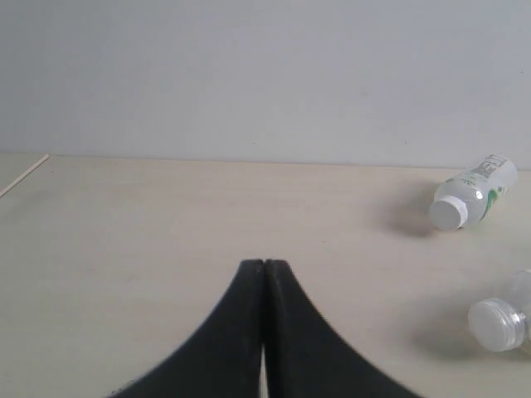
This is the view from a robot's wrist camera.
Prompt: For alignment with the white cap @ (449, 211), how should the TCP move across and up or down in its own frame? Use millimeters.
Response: 218 mm to the right; 135 mm down

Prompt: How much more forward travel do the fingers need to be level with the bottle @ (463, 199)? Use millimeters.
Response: 357 mm

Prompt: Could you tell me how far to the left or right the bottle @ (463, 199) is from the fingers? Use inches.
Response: 9.4 in to the right

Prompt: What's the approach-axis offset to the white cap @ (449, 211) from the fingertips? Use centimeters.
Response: 34.5 cm

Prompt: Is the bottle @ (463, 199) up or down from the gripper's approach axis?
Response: down

